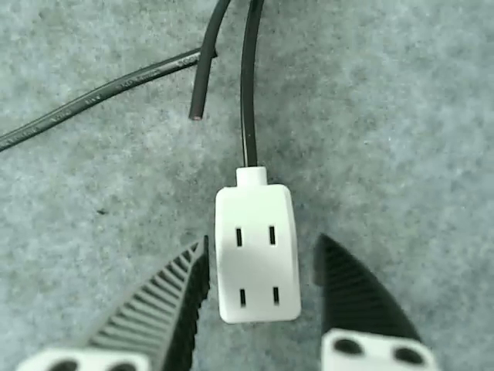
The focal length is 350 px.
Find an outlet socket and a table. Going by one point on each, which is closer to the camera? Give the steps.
Outlet socket: pixel (256, 267), depth ≈ 12.7 cm
Table: pixel (401, 116), depth ≈ 15.2 cm
Compare the depths: 12.7 < 15.2
Closer to the camera: outlet socket
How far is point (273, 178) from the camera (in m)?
0.149
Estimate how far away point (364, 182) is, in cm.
15.1
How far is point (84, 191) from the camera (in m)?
0.146
